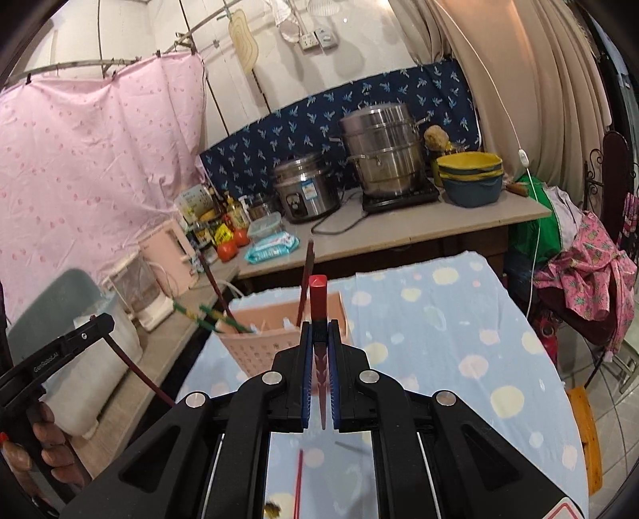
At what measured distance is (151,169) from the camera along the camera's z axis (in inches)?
35.61

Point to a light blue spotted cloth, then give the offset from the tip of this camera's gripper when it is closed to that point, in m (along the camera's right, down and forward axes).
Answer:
(459, 339), offset (0.230, 0.083, 0.227)

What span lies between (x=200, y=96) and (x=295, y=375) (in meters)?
1.56

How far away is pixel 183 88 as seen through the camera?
0.92 meters

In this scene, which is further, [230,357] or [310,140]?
[310,140]

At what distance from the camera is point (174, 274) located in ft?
2.47

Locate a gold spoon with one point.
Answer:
(274, 509)

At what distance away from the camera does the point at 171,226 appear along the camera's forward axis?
2.336 ft

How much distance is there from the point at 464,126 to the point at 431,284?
82.2 cm

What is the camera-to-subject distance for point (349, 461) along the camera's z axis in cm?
25.1

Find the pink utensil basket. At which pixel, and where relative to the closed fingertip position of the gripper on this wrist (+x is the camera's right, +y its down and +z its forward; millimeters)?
(260,339), offset (-82, 58, 184)

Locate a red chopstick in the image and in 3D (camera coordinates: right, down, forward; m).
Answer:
[318,304], at (-0.001, 0.016, 0.111)

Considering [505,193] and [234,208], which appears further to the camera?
[234,208]

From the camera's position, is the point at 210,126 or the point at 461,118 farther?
the point at 210,126

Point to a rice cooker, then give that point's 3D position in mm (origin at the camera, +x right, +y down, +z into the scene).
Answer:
(306, 188), at (-59, -316, 937)

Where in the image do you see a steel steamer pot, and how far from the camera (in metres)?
(383,152), 0.737 metres

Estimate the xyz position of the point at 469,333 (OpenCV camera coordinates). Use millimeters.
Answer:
(252, 111, 356)

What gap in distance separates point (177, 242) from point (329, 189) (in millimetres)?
629

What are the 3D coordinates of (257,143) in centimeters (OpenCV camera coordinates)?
(-32.8, -64.5, 113.4)

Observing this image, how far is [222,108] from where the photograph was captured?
1129mm

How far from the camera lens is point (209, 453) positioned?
0.05 m

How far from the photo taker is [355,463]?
0.808 feet

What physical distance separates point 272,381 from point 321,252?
2.226 ft
